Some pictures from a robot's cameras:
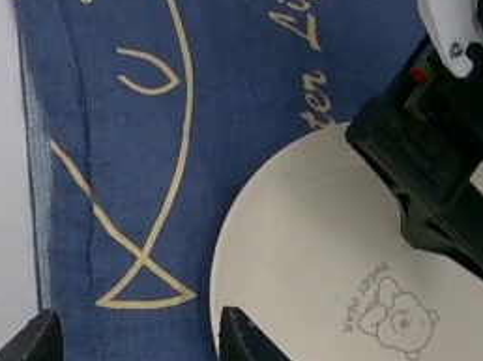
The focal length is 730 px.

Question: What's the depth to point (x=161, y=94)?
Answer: Around 15.2 inches

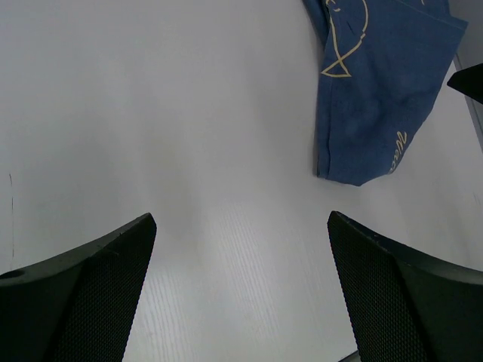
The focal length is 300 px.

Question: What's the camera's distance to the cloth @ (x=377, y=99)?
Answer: Around 18.8 inches

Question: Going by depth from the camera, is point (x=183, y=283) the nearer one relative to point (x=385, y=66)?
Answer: Yep

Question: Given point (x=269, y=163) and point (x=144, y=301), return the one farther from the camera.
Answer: Point (x=269, y=163)

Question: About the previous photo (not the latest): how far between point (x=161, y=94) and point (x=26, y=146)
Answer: Around 3.0 inches

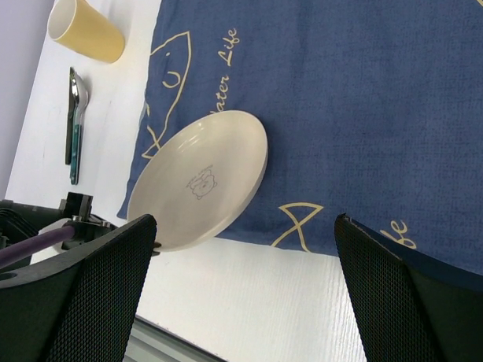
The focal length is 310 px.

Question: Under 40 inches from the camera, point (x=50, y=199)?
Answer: Yep

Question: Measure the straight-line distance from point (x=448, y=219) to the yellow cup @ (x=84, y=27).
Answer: Around 22.3 inches

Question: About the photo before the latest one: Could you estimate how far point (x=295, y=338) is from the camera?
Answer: Around 14.4 inches

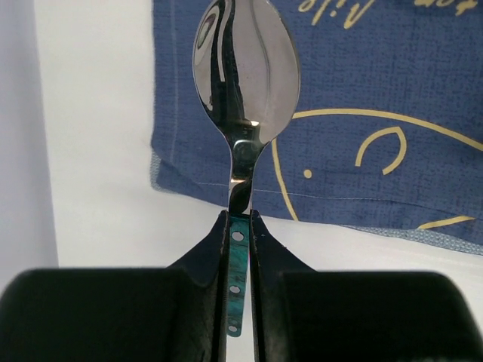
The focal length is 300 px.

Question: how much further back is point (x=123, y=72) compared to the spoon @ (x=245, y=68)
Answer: Around 6.3 inches

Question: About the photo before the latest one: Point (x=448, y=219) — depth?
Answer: Around 10.6 inches

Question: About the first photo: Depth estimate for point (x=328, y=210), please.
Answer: Around 15.1 inches

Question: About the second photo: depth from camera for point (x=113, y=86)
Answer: Around 13.1 inches

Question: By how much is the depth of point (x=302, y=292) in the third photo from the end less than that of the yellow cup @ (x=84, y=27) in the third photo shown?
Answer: 4.4 inches

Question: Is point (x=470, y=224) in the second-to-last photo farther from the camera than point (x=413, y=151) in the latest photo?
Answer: Yep

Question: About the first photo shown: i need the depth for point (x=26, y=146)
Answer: Around 14.2 inches

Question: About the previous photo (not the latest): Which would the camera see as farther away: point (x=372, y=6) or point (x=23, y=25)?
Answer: Point (x=23, y=25)

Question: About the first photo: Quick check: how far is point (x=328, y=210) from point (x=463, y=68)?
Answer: Around 4.9 inches

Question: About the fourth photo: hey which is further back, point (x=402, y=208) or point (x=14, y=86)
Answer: Point (x=14, y=86)

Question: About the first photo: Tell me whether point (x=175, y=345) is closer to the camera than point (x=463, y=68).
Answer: Nope

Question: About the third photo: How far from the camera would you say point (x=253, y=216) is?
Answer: Around 14.4 inches

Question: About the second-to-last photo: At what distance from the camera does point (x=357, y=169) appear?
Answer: Around 12.3 inches

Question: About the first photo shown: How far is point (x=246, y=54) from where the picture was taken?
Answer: Around 16.2 inches

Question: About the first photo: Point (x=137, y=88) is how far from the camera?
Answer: Around 15.0 inches

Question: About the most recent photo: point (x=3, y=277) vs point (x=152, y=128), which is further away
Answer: Point (x=3, y=277)

